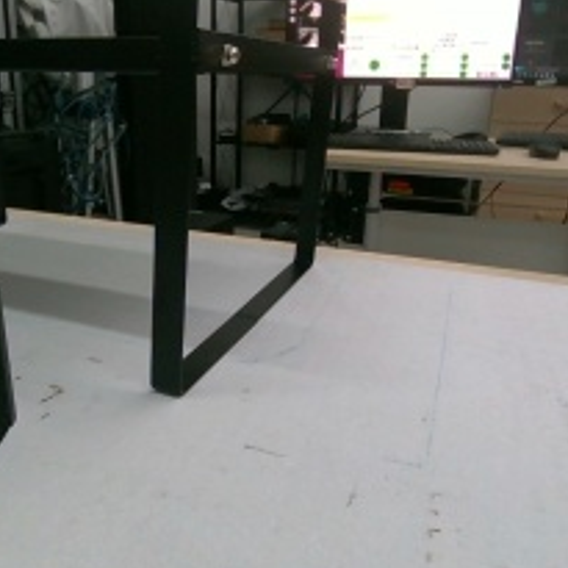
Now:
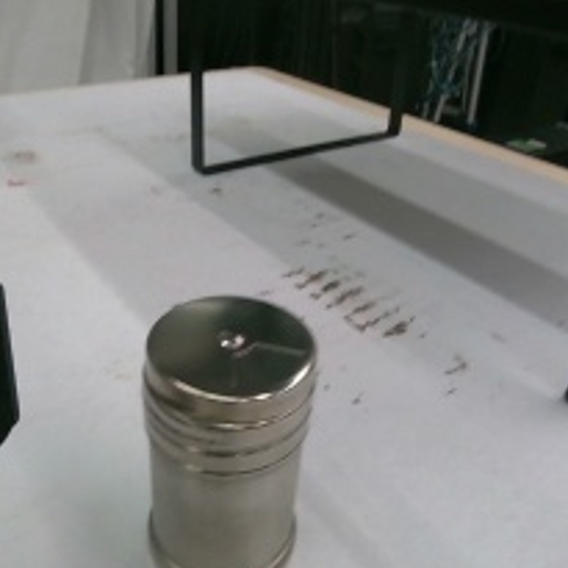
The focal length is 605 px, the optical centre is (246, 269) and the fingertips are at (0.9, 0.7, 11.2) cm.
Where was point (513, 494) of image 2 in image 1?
[103, 480]
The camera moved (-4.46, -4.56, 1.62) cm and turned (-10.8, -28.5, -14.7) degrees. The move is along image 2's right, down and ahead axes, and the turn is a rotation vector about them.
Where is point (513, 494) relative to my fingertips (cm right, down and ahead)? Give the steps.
In image 1: (103, 480)
Lens distortion: small
Without the rotation = (103, 480) rotated by (10.8, 28.5, 14.7) degrees = (375, 354)
Shift in y = 354 - 494 = -140 px
Pixels from centre = 354 - 269 = 85 px
Depth = (focal length × move down - pixels from centre × move ahead) / shift = (605 × (-4.56) - 85 × 1.62) / (-140) = (-2758.8 - 137.7) / (-140) = -2896.5 / (-140) = 20.7 cm
Right of the camera = (x - centre x) × depth / focal length = (513 - 246) × 20.7 / 605 = 9.1 cm
Down from the camera = (y - centre y) × depth / focal length = (494 - 269) × 20.7 / 605 = 7.7 cm
Offset = (right, down, depth) - fingertips = (9.1, 7.7, 20.7) - (0.9, 0.7, 11.2) = (8.2, 7.0, 9.5) cm
Would the fingertips close on that exact spot? no
